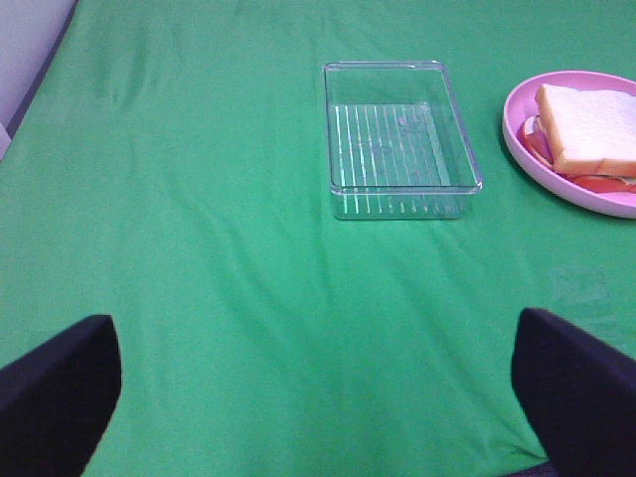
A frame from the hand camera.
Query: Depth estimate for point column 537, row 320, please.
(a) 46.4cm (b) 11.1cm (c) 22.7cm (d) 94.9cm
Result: b
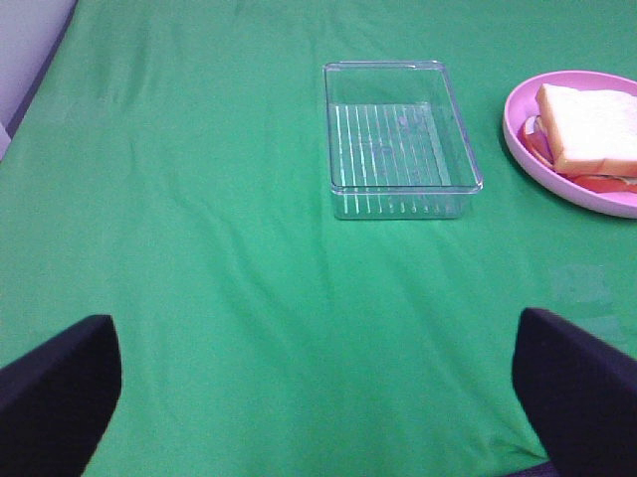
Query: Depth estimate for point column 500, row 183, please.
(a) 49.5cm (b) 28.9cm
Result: a
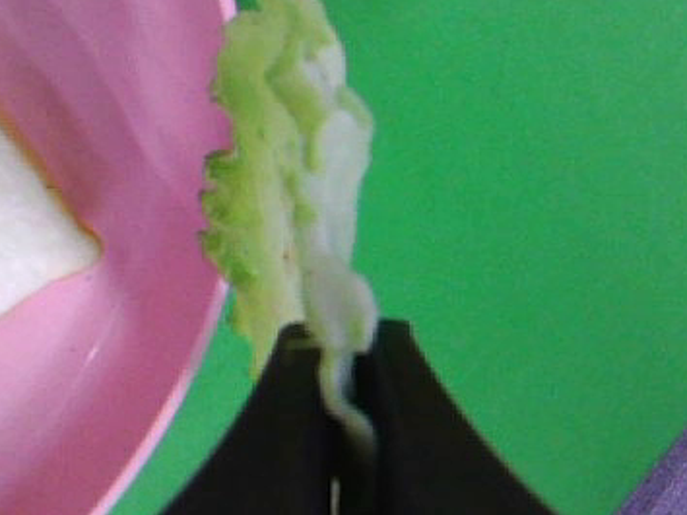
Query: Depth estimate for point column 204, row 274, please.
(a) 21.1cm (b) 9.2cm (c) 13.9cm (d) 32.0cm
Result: a
